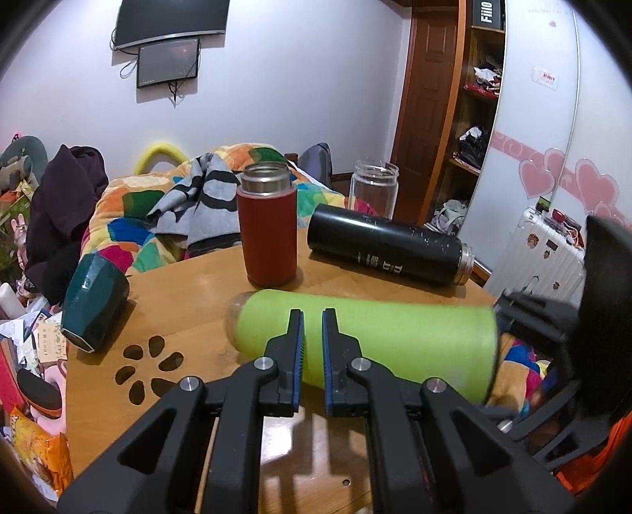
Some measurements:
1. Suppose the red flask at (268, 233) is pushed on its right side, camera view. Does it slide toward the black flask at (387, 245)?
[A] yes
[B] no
[B]
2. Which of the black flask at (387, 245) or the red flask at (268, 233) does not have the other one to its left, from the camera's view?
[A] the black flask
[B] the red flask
[B]
